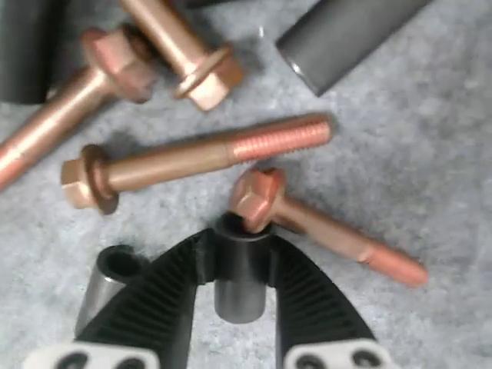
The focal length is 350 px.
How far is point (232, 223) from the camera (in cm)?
11.7
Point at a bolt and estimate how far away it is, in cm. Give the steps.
Location: (93, 180)
Edges: (61, 184), (279, 154)
Span in the image = √((279 - 61)² + (184 - 154)²) = 220 px
Real span ≈ 6.9 cm
Distance = focal length · real span / span in the image = 350 · 6.9 / 220 = 11.0 cm
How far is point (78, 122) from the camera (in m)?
0.113
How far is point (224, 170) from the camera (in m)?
0.123
